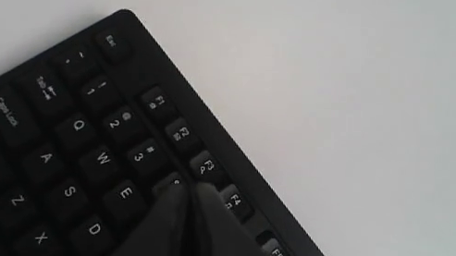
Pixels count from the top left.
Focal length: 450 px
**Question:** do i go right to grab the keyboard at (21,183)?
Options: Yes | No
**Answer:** No

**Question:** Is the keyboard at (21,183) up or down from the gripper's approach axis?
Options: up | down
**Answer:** down

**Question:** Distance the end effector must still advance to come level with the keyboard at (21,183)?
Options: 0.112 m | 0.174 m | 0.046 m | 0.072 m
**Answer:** 0.072 m

